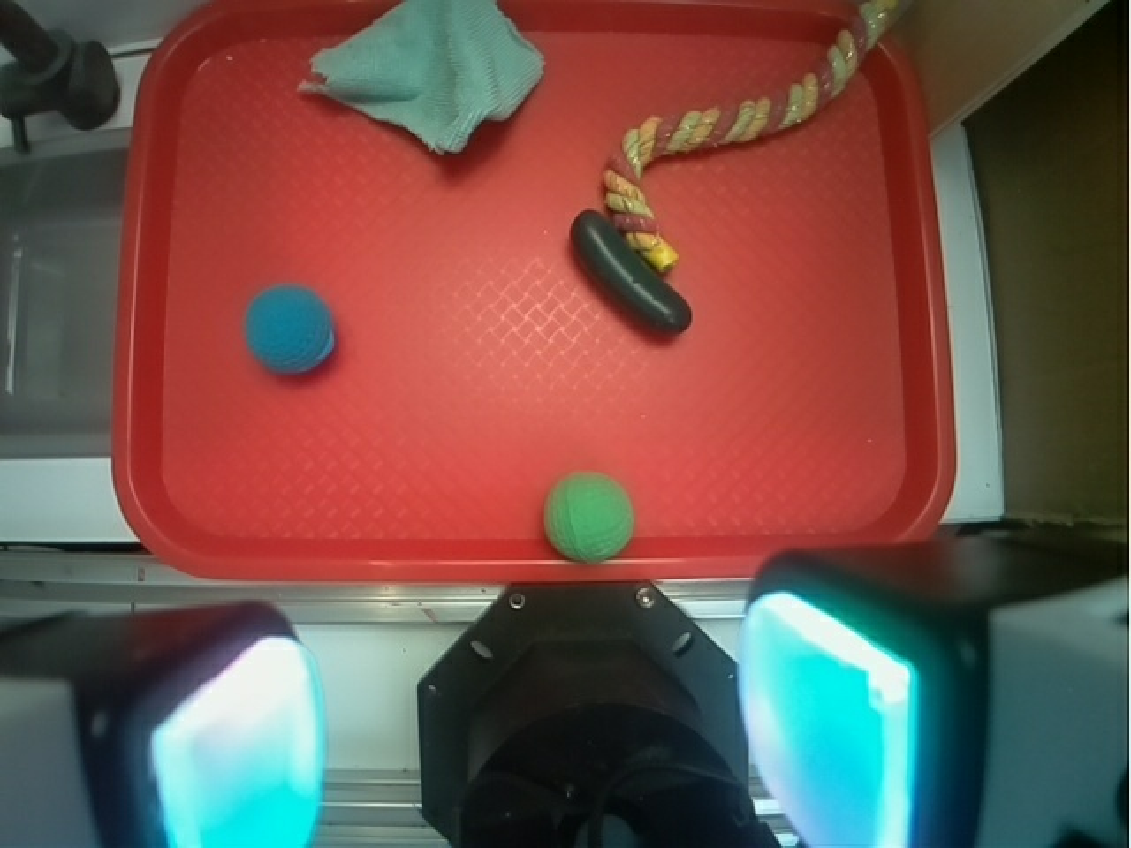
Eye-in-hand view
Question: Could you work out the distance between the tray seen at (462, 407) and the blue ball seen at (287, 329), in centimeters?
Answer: Approximately 8.5 cm.

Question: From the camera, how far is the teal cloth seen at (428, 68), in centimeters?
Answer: Approximately 27.3 cm.

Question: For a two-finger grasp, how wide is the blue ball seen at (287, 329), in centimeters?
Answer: Approximately 3.8 cm.

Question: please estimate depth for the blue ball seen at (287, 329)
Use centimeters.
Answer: Approximately 25.0 cm.

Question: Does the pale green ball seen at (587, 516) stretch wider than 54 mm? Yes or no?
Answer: No.

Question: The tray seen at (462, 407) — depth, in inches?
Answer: Approximately 11.0 in.

